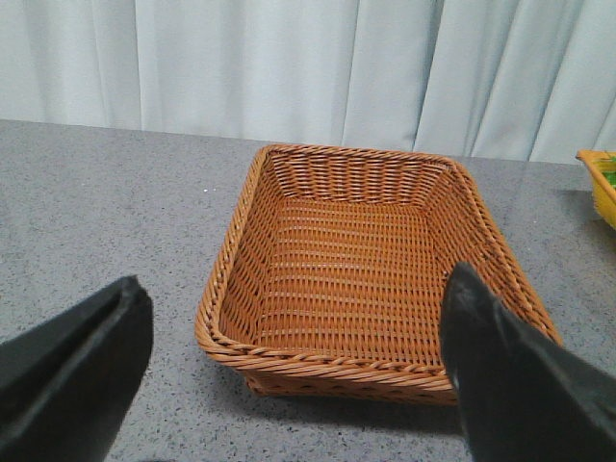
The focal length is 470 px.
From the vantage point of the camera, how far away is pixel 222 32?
66.3cm

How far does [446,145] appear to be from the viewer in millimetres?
748

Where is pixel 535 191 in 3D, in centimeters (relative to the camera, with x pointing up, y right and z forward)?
(2.6, 31.7, 66.5)

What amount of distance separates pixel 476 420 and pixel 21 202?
1.873 ft

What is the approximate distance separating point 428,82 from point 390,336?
43.2 centimetres

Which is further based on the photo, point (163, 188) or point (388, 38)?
point (388, 38)

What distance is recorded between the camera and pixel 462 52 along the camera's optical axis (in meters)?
0.667

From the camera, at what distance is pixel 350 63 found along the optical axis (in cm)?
67.9

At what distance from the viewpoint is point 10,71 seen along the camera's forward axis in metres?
0.692

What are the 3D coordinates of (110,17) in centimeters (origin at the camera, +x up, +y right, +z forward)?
(26.0, -27.0, 64.6)

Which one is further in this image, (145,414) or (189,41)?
(189,41)

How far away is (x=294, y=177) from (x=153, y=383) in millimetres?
294

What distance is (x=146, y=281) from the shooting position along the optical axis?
434mm

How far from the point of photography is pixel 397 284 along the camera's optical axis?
442 millimetres

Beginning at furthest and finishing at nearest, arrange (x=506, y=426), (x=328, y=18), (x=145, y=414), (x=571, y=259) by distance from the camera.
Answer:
(x=328, y=18), (x=571, y=259), (x=145, y=414), (x=506, y=426)

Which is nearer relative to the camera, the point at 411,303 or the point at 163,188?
the point at 411,303

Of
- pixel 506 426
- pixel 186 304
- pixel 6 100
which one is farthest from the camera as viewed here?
pixel 6 100

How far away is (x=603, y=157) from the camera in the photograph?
597 mm

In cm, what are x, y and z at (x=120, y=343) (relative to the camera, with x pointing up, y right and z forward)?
(-2.4, -3.4, 8.6)

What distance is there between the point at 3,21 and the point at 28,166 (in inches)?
8.60

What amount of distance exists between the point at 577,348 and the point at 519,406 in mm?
387

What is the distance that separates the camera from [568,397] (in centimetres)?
6.8

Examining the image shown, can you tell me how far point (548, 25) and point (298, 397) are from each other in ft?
2.006
